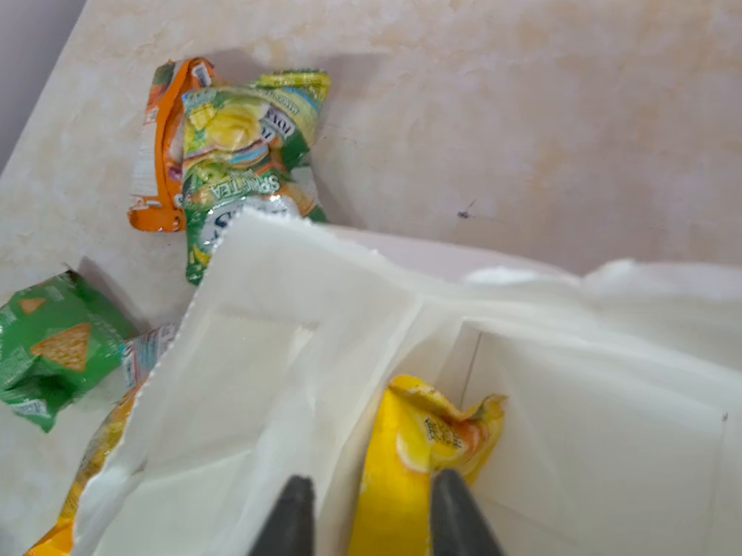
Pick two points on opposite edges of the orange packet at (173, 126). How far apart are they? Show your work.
Actual size ≈ 15.0 cm
Endpoints: (151, 230), (188, 60)
Apparent size = √((188 - 151)² + (230 - 60)²) = 174 px
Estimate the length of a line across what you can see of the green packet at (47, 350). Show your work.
Actual size ≈ 9.6 cm
Endpoints: (3, 306), (88, 391)
Apparent size = √((88 - 3)² + (391 - 306)²) = 120 px
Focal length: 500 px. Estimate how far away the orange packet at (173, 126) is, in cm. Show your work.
Distance = focal length × actual size / apparent size = 500 × 15.0 / 174 = 43.1 cm
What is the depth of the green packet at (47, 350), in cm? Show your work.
Distance = focal length × actual size / apparent size = 500 × 9.6 / 120 = 40.0 cm
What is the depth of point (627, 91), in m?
0.357
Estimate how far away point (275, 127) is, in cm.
37.4
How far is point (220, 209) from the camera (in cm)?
39.6
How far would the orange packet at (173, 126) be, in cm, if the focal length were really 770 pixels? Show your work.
Distance = focal length × actual size / apparent size = 770 × 15.0 / 174 = 66.4 cm
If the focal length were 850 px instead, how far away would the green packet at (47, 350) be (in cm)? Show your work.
Distance = focal length × actual size / apparent size = 850 × 9.6 / 120 = 68.0 cm
